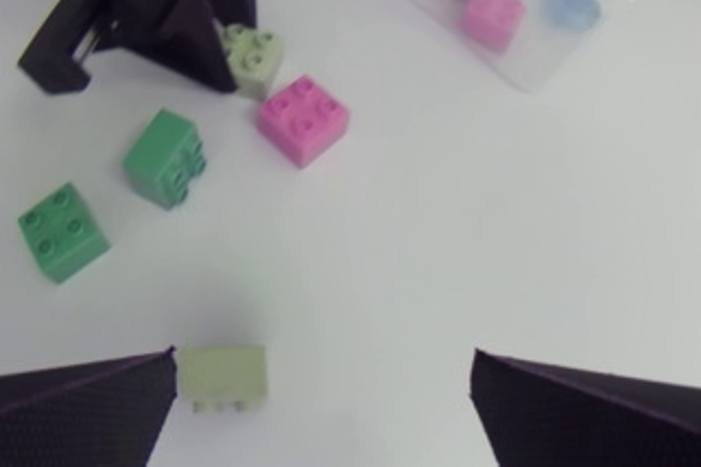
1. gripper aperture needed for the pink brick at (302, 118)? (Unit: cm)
3.4cm
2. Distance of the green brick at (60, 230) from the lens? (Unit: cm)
19.4cm
